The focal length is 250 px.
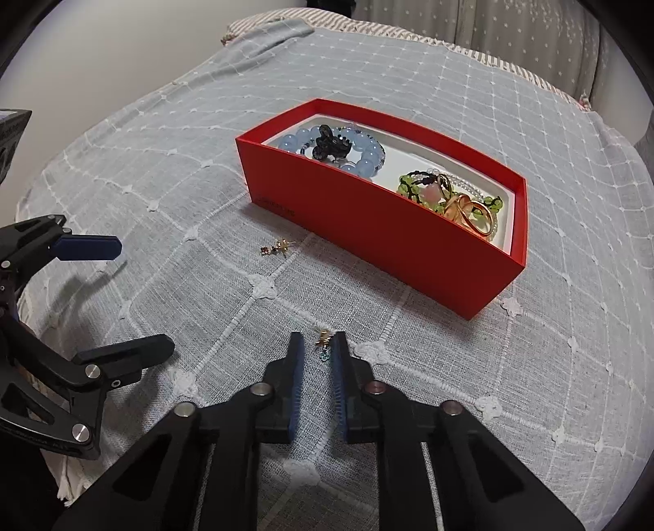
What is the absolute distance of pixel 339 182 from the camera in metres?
0.120

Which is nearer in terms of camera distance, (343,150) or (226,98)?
(343,150)

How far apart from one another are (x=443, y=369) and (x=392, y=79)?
63.7 cm

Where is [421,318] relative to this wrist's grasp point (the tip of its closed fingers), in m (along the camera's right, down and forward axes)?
(0.056, -0.013, 0.001)

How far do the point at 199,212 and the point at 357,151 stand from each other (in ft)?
0.417

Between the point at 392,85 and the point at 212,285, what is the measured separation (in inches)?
21.99

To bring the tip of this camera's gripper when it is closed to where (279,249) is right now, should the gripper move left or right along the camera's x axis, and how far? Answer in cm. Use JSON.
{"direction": "left", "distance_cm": 2.7}

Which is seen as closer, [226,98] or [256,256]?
[256,256]

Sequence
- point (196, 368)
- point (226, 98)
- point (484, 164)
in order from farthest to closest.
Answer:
point (226, 98), point (484, 164), point (196, 368)

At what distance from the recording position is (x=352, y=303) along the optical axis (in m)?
0.136

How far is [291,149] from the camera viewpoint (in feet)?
0.516

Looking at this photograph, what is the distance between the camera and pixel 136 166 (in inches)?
9.13

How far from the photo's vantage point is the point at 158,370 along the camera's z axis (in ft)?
0.356

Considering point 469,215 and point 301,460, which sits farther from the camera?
point 469,215

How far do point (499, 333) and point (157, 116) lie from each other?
0.620 m

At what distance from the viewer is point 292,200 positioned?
15.4 centimetres

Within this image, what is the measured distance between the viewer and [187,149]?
0.240m

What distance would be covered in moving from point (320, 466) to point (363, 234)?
0.396 feet

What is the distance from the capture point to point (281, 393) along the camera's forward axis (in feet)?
0.254

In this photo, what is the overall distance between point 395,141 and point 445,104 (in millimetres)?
377

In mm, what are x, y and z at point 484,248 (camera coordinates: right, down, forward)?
(72, -12, 92)

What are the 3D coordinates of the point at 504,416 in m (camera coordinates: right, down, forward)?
(0.100, 0.076, 0.092)

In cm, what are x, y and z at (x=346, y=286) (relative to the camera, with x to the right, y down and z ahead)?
(1.5, 0.6, 14.2)

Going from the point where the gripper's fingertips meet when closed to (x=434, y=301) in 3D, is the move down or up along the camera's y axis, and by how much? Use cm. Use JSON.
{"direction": "up", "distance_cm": 2.1}

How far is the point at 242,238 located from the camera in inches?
6.35

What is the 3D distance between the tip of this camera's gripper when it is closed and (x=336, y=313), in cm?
1.8

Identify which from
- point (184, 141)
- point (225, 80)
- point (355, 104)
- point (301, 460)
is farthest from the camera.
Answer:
point (225, 80)
